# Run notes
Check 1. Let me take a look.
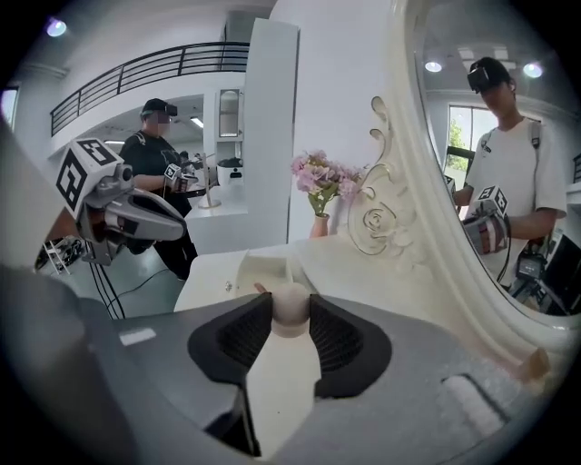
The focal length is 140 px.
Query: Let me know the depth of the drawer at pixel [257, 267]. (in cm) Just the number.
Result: 32.4
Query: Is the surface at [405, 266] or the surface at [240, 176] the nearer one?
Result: surface at [405, 266]
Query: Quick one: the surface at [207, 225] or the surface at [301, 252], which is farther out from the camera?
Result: surface at [207, 225]
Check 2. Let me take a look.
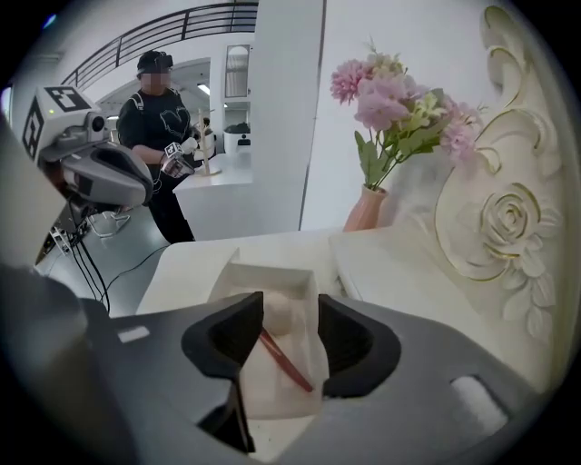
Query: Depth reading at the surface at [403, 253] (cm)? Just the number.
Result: 14.4
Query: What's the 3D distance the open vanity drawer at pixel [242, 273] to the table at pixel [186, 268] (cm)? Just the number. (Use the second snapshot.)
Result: 13.4
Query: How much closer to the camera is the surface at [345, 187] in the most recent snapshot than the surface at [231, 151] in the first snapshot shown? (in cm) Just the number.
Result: 173.0
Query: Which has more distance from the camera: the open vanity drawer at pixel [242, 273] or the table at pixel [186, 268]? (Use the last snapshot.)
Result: table
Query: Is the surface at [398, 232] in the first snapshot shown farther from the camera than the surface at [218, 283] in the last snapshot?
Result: yes
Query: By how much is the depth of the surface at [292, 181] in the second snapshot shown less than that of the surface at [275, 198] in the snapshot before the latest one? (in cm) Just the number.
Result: 16.8
